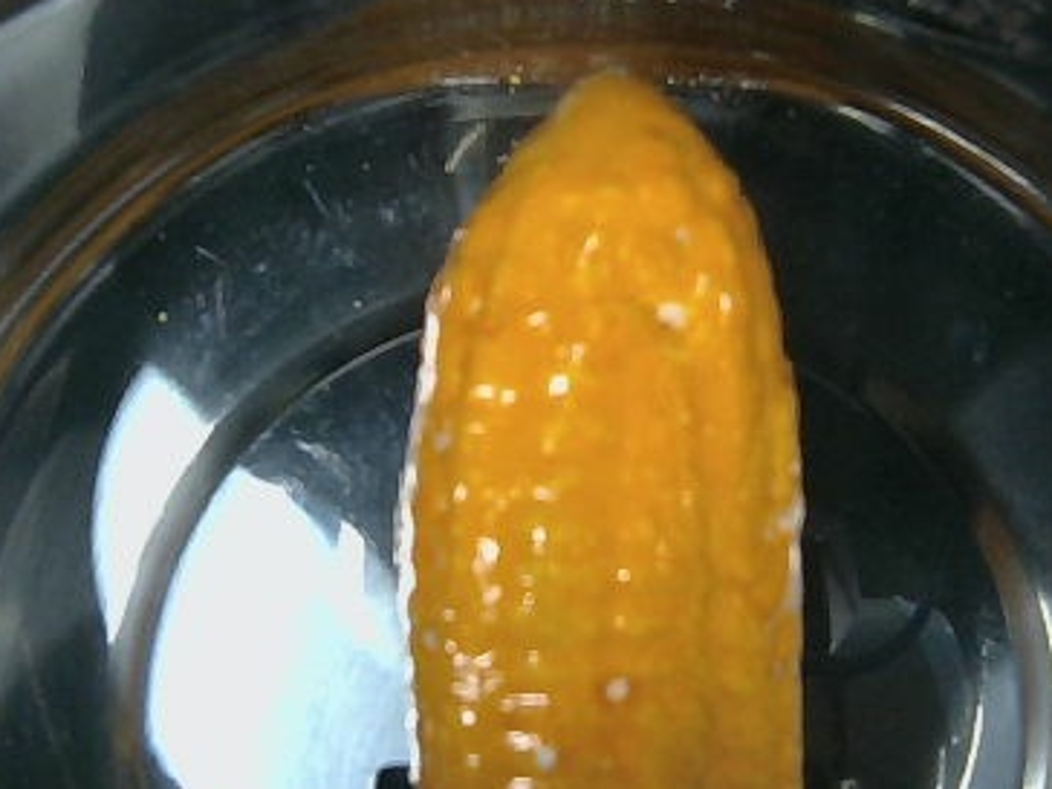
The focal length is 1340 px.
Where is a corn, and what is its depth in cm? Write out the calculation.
Position in the image: (602, 449)
Edge pixels: (406, 563), (796, 563)
Span in pixels = 796 - 406 = 390 px
Actual span: about 3.9 cm
Depth = focal length * actual span / span in pixels = 1340 * 3.9 / 390 = 13.4 cm
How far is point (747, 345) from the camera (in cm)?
13.0
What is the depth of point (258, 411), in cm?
18.7
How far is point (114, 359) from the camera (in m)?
0.177
